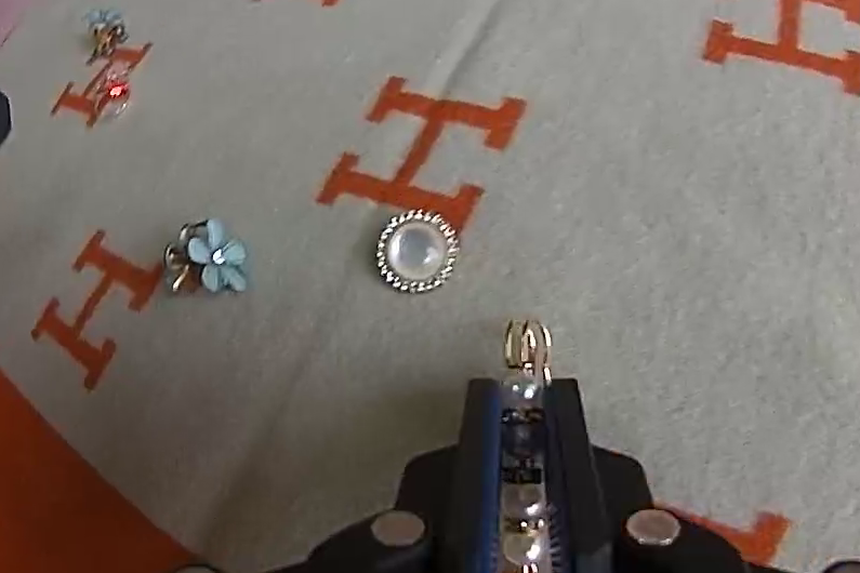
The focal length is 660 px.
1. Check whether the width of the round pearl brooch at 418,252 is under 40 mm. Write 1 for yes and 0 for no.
1
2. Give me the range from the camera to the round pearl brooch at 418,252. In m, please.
It's about 0.155 m away.
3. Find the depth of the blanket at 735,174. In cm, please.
The blanket at 735,174 sits about 15.0 cm away.
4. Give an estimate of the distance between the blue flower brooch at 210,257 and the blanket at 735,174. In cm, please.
Estimated: 13.3 cm.
